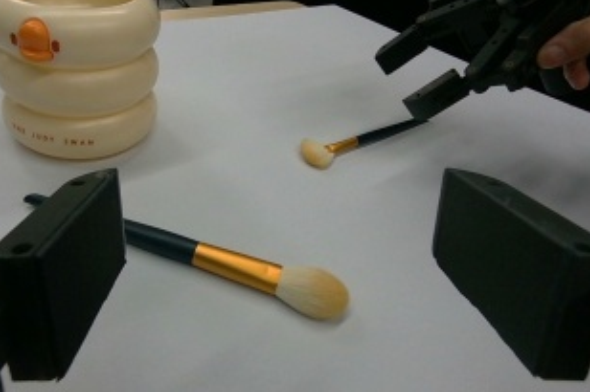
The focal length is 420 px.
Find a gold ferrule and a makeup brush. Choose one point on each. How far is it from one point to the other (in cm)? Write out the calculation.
Gold ferrule: at (242, 268), depth: about 21.3 cm
Makeup brush: at (305, 285), depth: about 20.4 cm
Difference in the image plane: about 3.2 cm
Depth difference = 21.3 - 20.4 = 0.9 cm
Distance = sqrt(difference in the image plane^2 + depth difference^2) = sqrt(3.2^2 + 0.9^2) = 3.3 cm
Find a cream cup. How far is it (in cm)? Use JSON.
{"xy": [68, 18], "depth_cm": 21.7}
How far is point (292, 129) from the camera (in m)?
0.353
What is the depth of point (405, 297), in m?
0.227
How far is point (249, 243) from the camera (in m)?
0.240
